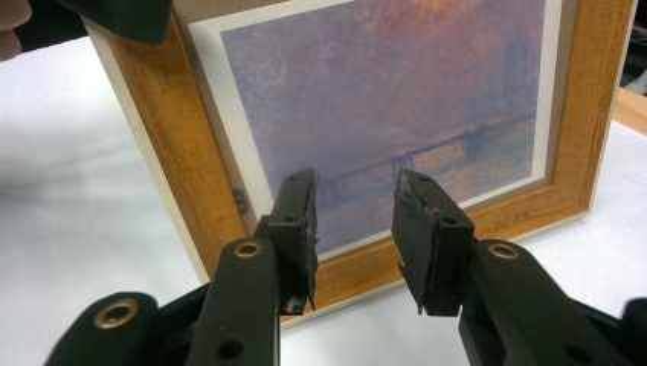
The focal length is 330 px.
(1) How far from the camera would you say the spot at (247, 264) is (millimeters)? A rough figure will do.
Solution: 65
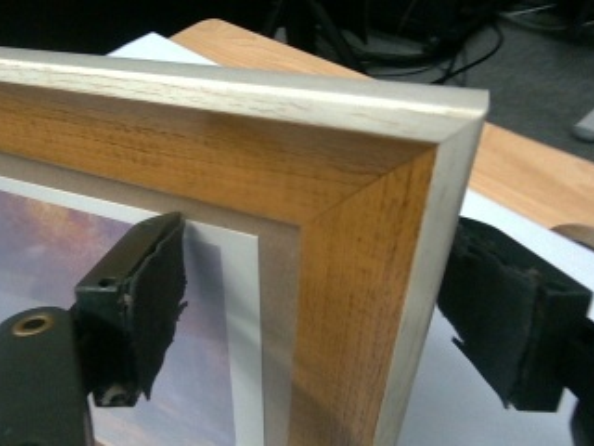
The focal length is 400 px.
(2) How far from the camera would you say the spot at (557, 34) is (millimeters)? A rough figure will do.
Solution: 1547
